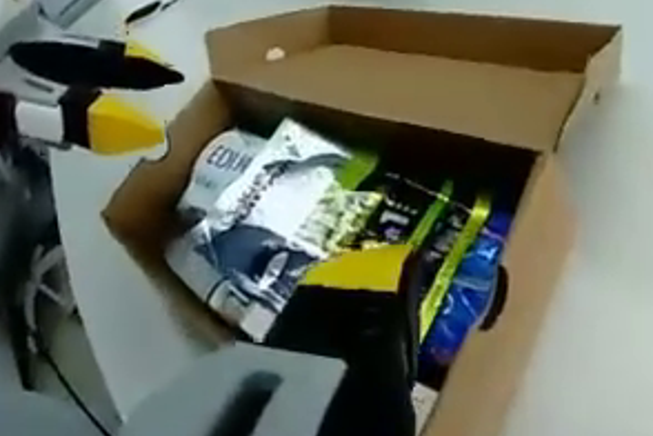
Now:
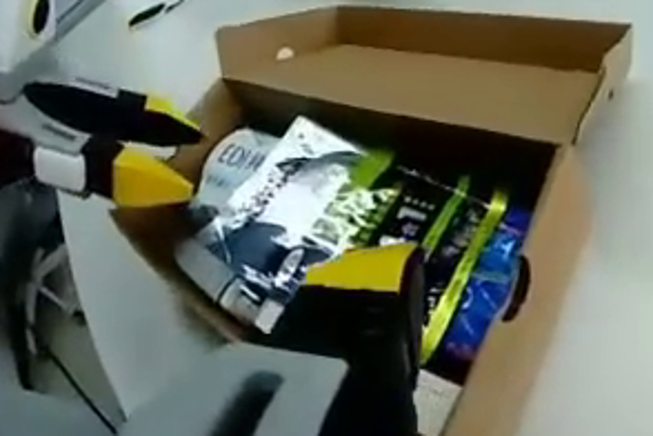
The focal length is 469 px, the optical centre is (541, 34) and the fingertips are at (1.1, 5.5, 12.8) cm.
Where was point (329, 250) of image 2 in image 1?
[315, 253]
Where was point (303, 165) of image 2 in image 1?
[288, 168]
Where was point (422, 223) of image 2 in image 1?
[404, 227]
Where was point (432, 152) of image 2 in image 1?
[415, 156]
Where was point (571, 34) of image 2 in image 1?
[559, 36]
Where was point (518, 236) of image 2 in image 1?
[500, 242]
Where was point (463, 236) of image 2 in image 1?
[445, 241]
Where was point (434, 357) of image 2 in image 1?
[418, 360]
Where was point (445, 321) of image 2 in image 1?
[425, 326]
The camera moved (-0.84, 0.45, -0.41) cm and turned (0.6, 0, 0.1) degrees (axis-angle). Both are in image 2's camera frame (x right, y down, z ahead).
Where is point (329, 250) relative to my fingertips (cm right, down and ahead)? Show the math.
In image 1: (315, 253)
Lens distortion: too large to triangulate
Estimated depth ≈ 20.8 cm
Right of the camera ≈ -11.0 cm
Down from the camera ≈ 11.2 cm
From the fingertips = (right, down, depth) - fingertips = (-11.0, 11.2, 20.8) - (1.1, 5.5, 12.8) = (-12.1, 5.7, 8.0) cm
Would closing now pinch that exact spot? no
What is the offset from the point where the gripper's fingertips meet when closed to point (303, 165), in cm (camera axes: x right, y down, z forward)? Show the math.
In image 1: (288, 168)
Lens distortion: too large to triangulate
Estimated depth ≈ 25.5 cm
Right of the camera ≈ -14.7 cm
Down from the camera ≈ 8.1 cm
From the fingertips = (right, down, depth) - fingertips = (-14.7, 8.1, 25.5) - (1.1, 5.5, 12.8) = (-15.8, 2.6, 12.7) cm
Would closing now pinch that exact spot? no
